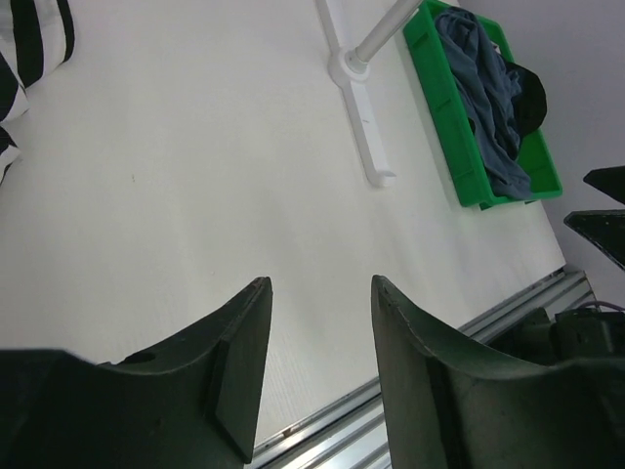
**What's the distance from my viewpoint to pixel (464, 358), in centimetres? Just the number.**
7.4

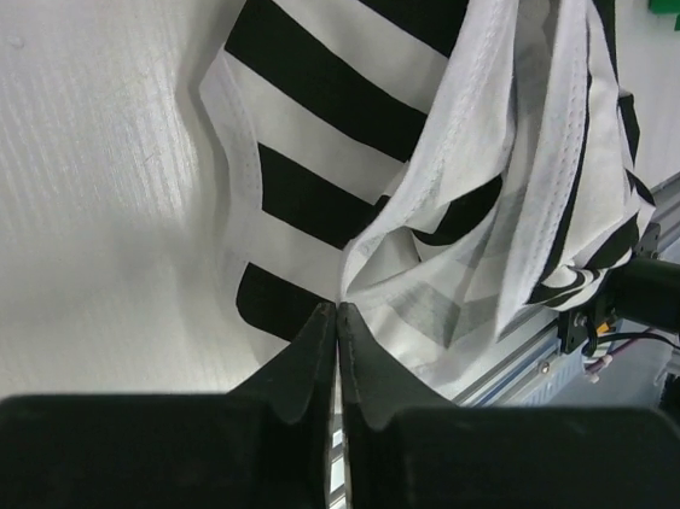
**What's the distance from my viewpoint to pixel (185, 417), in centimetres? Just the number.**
3.3

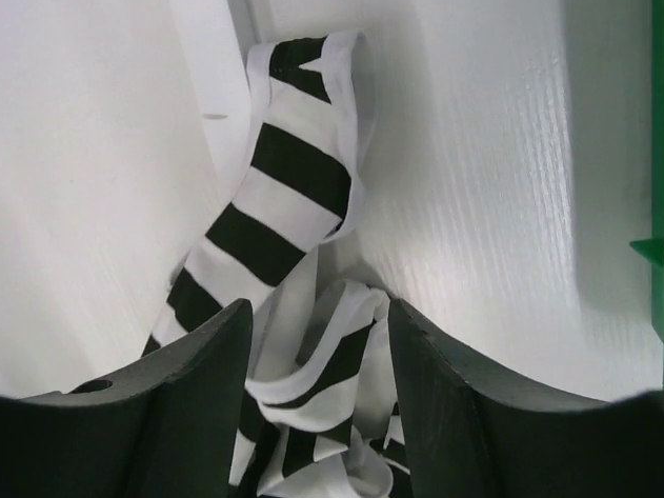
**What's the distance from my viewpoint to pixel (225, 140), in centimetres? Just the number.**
19.6

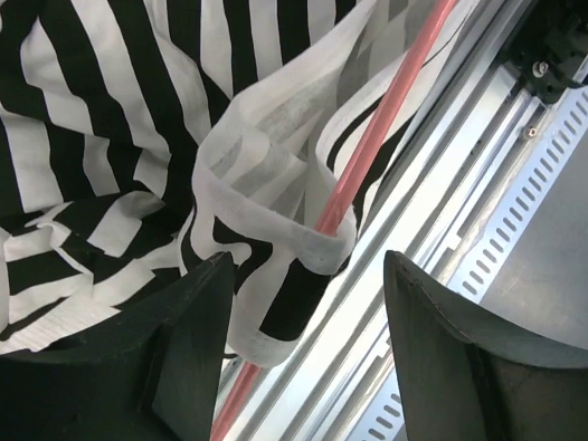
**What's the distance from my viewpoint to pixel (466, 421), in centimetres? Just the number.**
7.2

